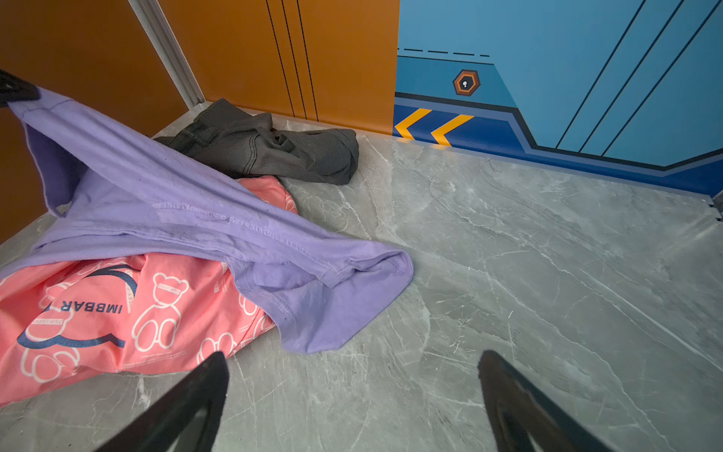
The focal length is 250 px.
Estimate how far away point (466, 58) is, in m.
0.444
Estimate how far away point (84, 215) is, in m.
0.284
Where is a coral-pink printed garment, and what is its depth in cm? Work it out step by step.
Location: (144, 313)
Edges: (116, 258), (138, 372)
Size in the image = √((138 - 116)² + (372 - 258)²) = 116 px
Actual size ≈ 11.0 cm
Depth = focal length × actual size / size in the image = 250 × 11.0 / 116 = 23.7 cm
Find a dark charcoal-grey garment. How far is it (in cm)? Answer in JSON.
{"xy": [232, 140], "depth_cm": 49.0}
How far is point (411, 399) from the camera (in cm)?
27.3
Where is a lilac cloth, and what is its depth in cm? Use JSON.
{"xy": [151, 201], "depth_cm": 28.8}
